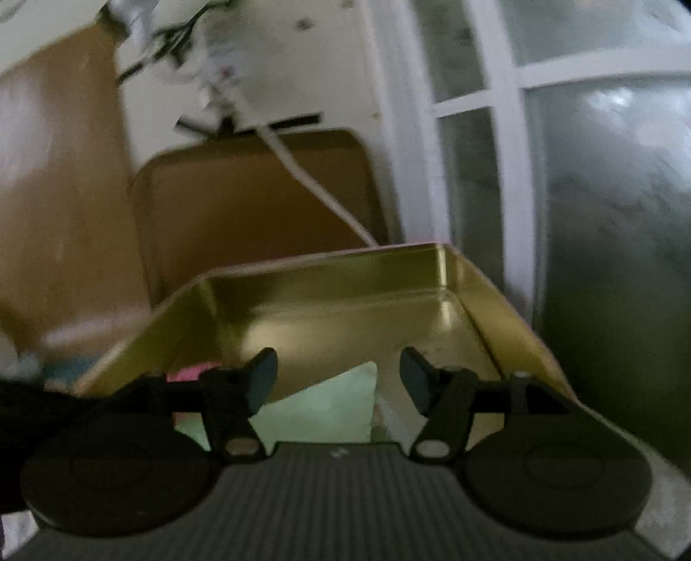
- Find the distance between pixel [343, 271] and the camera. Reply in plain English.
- The distance between the lens and pixel [343, 271] is 37.7cm.
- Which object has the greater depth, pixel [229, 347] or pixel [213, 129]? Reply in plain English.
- Comparing how far pixel [229, 347] and pixel [213, 129] are from the camera, the farther is pixel [213, 129].
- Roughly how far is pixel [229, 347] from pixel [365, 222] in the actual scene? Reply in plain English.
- Measured point to point, pixel [229, 347] and pixel [365, 222] are 26.9cm apart.
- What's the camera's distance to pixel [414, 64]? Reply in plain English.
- Pixel [414, 64] is at a depth of 41.4cm.
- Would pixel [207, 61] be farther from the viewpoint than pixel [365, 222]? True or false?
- False
